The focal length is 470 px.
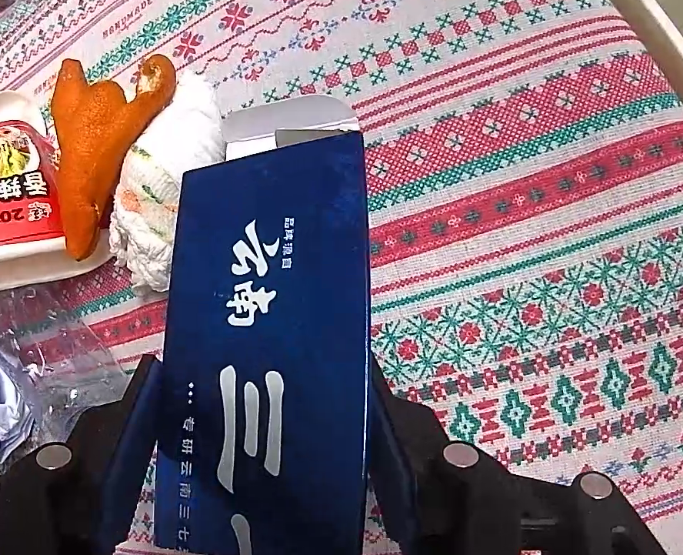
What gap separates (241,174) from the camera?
0.125 m

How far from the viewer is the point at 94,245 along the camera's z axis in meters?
0.178

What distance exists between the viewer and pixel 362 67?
175mm

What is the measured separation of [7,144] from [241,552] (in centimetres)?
21.4

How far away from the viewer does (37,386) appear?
225 mm

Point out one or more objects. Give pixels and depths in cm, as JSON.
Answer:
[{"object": "orange peel", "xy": [99, 148], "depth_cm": 16.4}, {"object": "dark blue box", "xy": [276, 356], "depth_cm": 10.1}]

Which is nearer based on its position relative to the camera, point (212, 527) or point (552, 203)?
point (212, 527)

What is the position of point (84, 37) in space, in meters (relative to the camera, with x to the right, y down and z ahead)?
(-0.157, -0.153, 0.239)

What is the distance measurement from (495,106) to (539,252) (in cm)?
5.3

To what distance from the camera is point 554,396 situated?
145mm

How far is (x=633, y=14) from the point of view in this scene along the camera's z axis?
13.9 centimetres

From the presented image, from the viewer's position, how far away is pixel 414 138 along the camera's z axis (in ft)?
0.549

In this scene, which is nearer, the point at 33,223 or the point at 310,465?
the point at 310,465

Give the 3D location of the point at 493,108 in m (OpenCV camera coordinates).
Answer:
(0.056, -0.059, 0.157)

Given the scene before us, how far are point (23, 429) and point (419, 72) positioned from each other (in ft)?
0.896

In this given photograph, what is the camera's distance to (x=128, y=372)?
20.6 cm

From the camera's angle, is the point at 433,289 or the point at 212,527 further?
the point at 433,289

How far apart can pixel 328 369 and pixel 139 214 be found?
4.41 inches
